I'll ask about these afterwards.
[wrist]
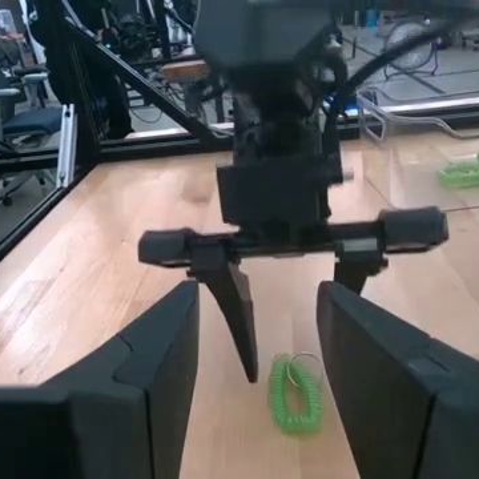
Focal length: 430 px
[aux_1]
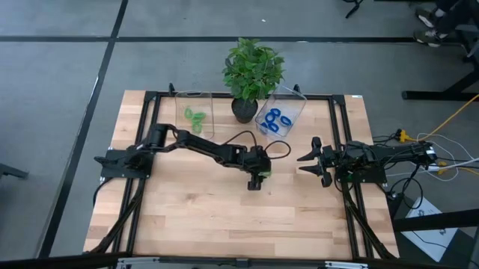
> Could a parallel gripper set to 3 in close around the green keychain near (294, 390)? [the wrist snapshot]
yes
